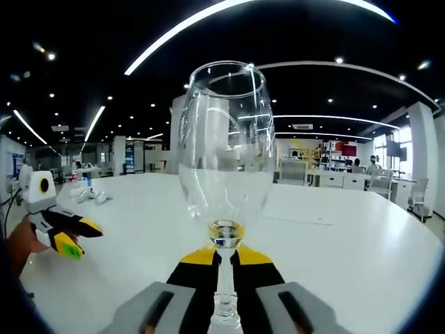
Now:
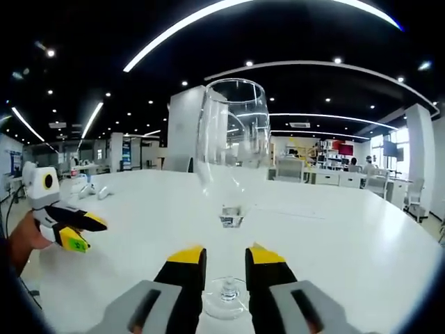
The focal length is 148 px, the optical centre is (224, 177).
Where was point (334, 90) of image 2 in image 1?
[337, 90]
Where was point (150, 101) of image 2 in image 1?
[152, 105]
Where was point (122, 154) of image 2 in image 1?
[125, 157]
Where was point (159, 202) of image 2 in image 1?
[158, 208]
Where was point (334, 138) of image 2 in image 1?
[337, 139]
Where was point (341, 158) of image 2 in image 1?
[345, 160]
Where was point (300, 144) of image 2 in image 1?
[303, 146]
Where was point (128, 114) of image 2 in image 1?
[131, 117]
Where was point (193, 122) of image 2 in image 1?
[195, 124]
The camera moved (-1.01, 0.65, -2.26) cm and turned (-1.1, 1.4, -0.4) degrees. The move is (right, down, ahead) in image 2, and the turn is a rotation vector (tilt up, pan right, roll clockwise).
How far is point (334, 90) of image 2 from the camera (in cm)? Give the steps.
Match in image 1: (337, 90)
Lens distortion: too large to triangulate
Depth by eye ≈ 233.8 cm
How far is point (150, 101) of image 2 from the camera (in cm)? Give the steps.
Match in image 1: (152, 105)
Lens distortion: too large to triangulate
Depth by eye ≈ 356.1 cm
